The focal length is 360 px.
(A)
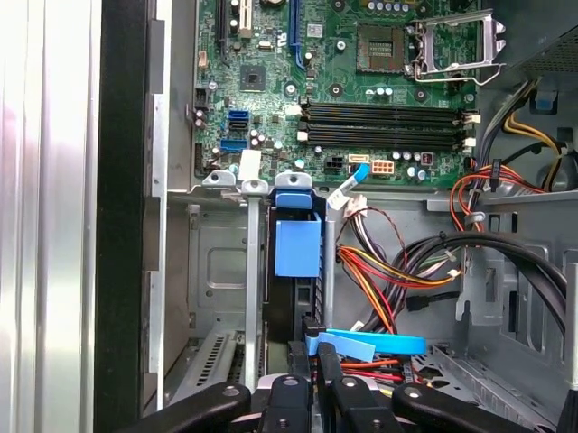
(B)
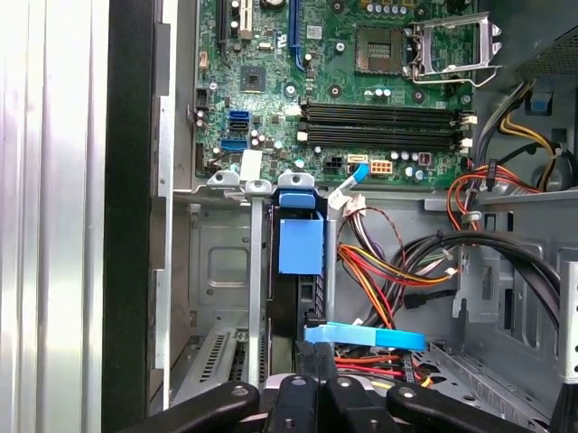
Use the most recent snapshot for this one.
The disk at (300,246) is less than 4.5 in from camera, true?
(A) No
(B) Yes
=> (A)
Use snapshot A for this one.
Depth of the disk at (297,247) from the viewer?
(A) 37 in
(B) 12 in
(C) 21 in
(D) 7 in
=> (D)
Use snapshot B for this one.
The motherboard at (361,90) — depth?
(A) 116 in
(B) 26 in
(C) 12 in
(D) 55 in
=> (C)
